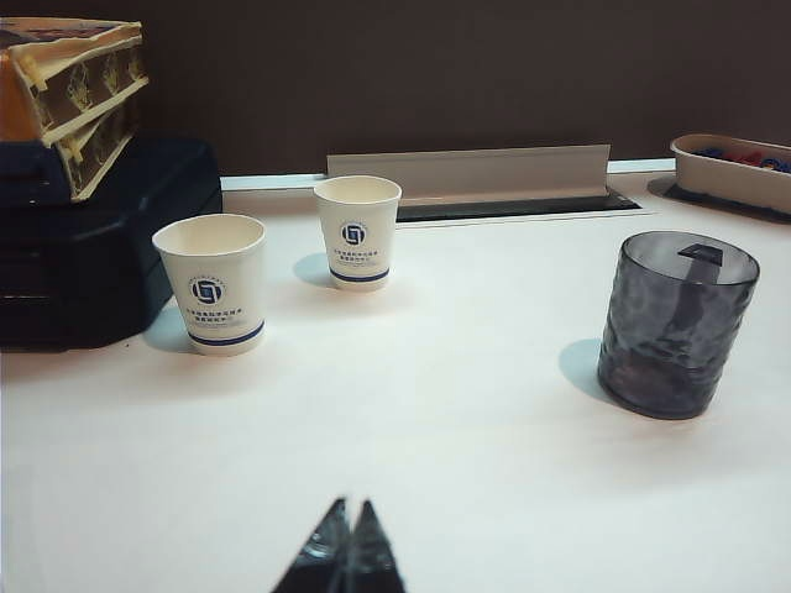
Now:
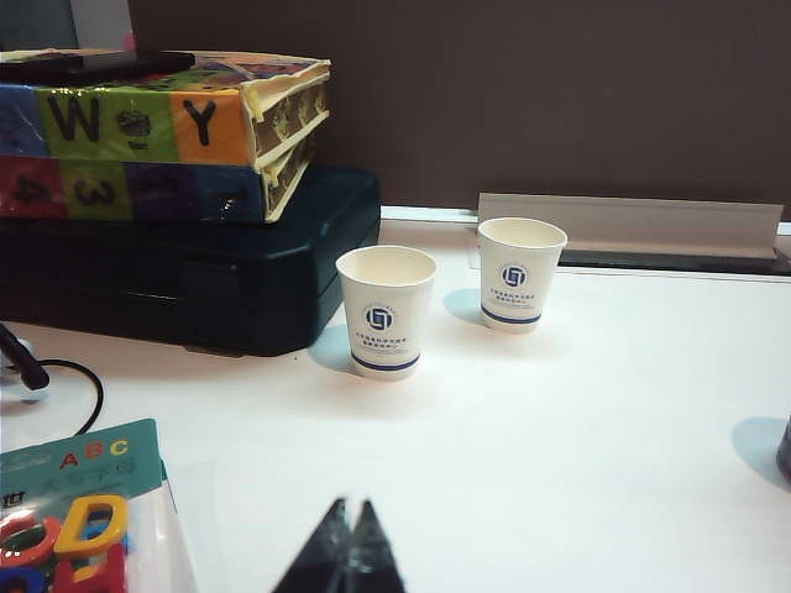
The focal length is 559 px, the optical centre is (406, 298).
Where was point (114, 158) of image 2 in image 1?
out of view
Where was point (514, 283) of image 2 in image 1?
[355, 241]
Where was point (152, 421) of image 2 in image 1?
out of view
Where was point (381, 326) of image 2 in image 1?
[211, 299]
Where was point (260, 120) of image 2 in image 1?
[42, 88]
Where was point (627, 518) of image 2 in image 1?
[462, 449]
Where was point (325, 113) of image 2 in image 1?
[143, 80]
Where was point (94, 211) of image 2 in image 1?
out of view
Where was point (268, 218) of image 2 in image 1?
[76, 197]
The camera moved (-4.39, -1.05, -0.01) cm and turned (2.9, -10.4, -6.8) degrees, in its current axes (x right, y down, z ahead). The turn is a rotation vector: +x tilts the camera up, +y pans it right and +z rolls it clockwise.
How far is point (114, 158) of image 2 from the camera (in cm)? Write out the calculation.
In image 1: out of view, so can't triangulate
Depth by eye ≈ 42.2 cm
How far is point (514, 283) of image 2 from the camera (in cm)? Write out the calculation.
In image 1: (355, 241)
Lens distortion: small
Corrected for the turn = (355, 241) rotated by (-2.9, 10.4, 6.8) degrees = (462, 270)
Parallax in x = 462 - 514 = -52 px
Pixels from centre = 462 - 406 = 56 px
Depth = (focal length * move right - pixels from centre * move ahead) / parallax = (559 * (-4.39) - 56 * (-0.01)) / (-52) = (-2454.01 - (-0.56)) / (-52) = -2453.45 / (-52) = 47.2 cm
